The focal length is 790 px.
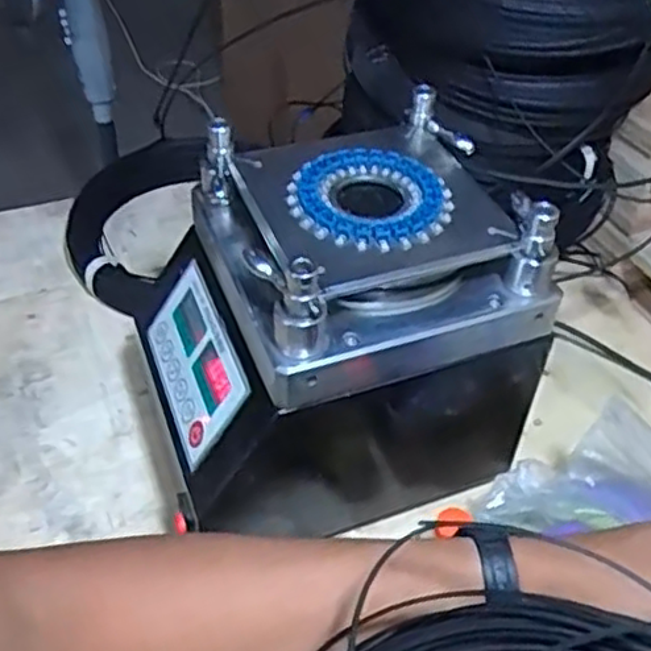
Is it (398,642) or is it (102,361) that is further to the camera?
(102,361)

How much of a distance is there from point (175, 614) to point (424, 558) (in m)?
0.12

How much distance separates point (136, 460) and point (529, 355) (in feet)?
1.19

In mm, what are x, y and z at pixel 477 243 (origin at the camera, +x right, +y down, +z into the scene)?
(105, -57, 542)

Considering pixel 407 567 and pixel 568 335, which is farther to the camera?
pixel 568 335

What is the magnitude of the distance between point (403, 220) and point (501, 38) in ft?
0.92

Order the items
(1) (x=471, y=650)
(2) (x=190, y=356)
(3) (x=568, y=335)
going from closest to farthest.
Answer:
(1) (x=471, y=650)
(2) (x=190, y=356)
(3) (x=568, y=335)

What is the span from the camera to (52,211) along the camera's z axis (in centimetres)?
97.3

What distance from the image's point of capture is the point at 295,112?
140.3 centimetres

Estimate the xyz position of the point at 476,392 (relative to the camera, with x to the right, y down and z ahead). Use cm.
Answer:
(13.0, 5.7, 68.9)

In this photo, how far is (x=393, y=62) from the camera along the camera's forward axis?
86.8 centimetres

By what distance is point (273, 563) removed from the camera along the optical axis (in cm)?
39.5

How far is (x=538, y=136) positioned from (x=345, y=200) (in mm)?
306

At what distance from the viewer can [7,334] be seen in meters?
0.83

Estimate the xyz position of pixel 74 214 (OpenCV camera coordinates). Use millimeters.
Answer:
(-313, -139, 976)

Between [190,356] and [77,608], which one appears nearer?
[77,608]

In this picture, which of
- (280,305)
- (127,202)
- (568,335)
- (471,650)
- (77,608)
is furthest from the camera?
(127,202)

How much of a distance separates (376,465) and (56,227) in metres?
0.51

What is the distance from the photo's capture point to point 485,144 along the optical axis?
0.81m

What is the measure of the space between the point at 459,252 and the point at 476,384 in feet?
0.59

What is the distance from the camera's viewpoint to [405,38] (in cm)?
82.1

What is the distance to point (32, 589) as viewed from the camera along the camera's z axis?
0.37m

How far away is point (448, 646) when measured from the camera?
0.35 meters
